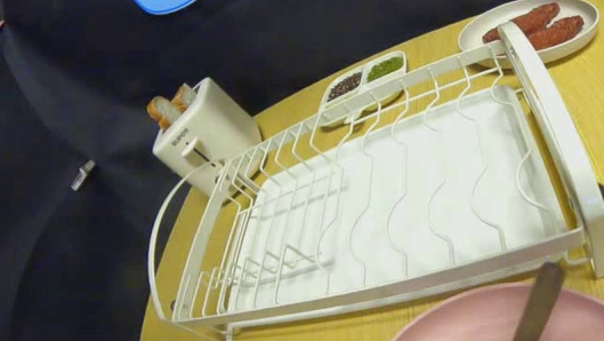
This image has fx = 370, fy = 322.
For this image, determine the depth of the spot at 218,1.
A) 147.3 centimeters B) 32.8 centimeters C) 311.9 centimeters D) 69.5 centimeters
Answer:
D)
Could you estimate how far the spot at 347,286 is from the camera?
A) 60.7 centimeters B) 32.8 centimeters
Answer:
B)
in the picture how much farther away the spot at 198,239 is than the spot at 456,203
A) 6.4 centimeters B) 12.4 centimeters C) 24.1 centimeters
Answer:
B)
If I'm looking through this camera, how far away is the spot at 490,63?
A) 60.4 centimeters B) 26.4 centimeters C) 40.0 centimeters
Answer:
C)
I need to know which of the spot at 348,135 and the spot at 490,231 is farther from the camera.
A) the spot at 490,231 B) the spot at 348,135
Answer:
B)
